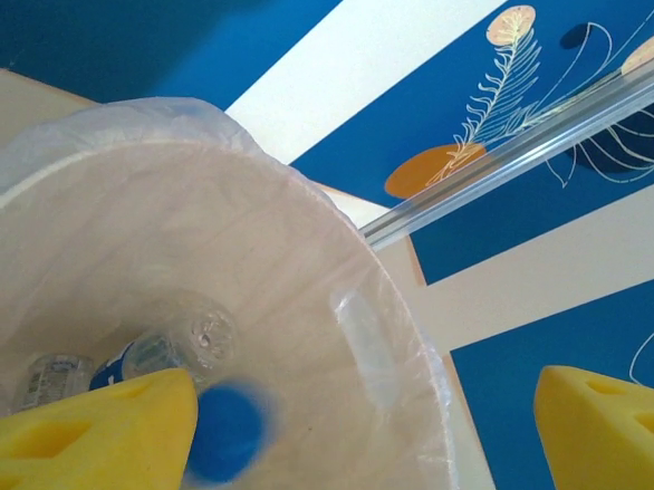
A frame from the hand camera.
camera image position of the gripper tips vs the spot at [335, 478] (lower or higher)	Higher.
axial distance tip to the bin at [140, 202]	14 centimetres.
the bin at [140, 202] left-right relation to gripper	Left.
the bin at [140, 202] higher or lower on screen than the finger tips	Higher.
